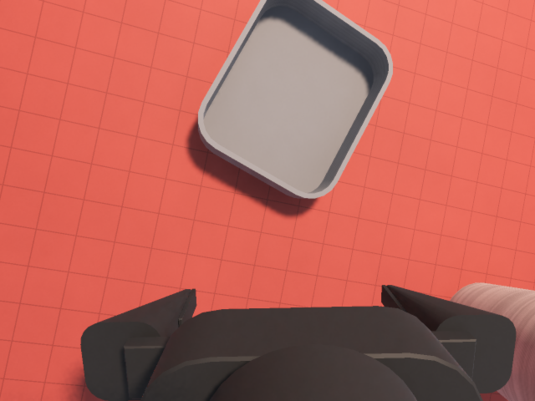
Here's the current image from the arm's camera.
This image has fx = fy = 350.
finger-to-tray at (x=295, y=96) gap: 12.3 cm
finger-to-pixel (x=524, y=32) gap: 26.0 cm
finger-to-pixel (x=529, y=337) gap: 12.5 cm
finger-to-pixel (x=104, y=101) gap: 15.0 cm
